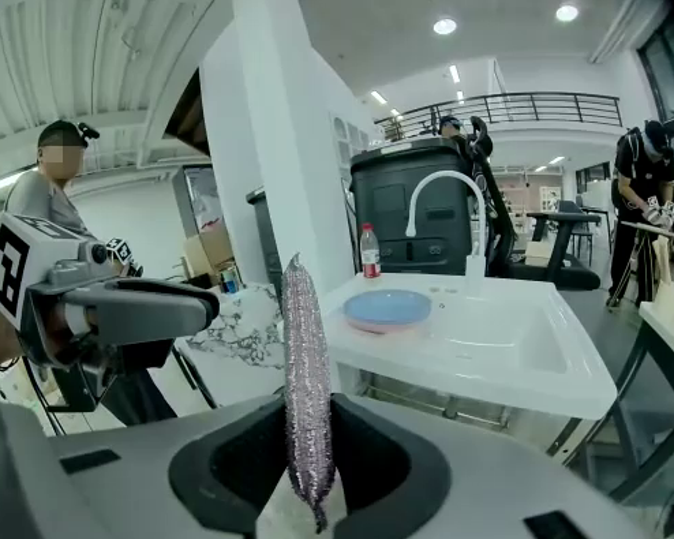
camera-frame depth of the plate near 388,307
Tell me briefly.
62.4 cm or so.

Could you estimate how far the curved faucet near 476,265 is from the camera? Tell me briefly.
Depth: 55.5 cm.

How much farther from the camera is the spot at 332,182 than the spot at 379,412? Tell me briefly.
Roughly 72.0 cm farther from the camera.

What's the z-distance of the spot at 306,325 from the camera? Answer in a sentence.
That's 10.4 cm.

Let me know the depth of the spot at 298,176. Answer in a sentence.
Its depth is about 67.7 cm.

